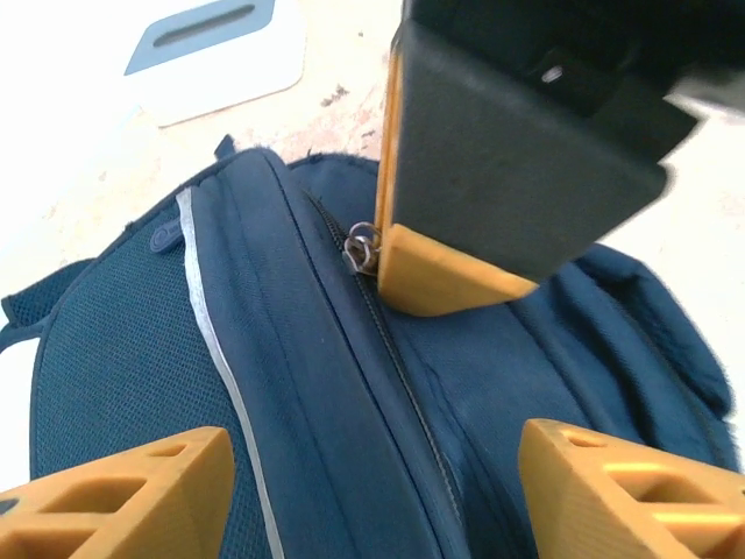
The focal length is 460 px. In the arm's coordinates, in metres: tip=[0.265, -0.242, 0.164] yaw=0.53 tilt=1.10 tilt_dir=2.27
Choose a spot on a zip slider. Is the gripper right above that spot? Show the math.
Zip slider: pixel (361, 253)
Going straight down, the gripper lands at: (469, 527)
Gap right in the picture ≈ -0.003 m
Gap up in the picture ≈ 0.050 m
Picture right, in the arm's axes = (cos(yaw), sin(yaw)) = (cos(0.53), sin(0.53)) = (0.863, 0.506)
Picture up, in the arm's axes = (-sin(yaw), cos(yaw)) = (-0.506, 0.863)
Move = gap right × picture right + gap up × picture up = -0.003 × (0.863, 0.506) + 0.050 × (-0.506, 0.863) = (-0.028, 0.042) m
Target = tip + move = (0.265, -0.242) + (-0.028, 0.042) = (0.237, -0.200) m
Length of the move = √((-0.028)² + 0.042²) = 0.050 m
Lined up (within 0.02 m)? 0.050 ≥ 0.02, so no
